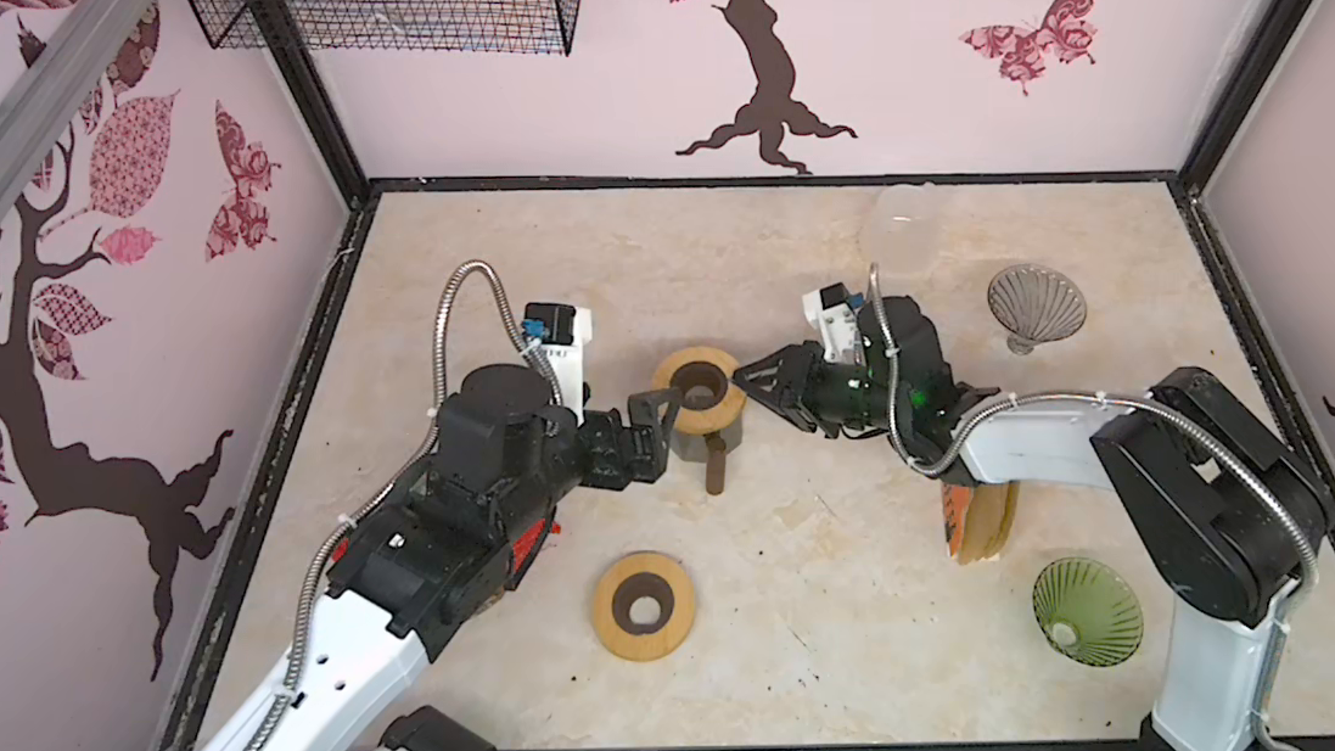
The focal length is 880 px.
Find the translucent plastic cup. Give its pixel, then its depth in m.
(906, 225), 1.153 m
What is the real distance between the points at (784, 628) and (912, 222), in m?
0.536
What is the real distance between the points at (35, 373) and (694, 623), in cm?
59.6
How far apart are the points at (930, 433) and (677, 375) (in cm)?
28.4
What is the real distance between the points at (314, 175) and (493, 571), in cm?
80.7
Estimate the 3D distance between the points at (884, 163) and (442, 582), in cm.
88.3
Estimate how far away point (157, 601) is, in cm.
84.7
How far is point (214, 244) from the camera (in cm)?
94.9
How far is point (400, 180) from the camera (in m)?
1.258
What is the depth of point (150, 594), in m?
0.840
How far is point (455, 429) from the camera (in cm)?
54.1
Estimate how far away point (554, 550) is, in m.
0.900
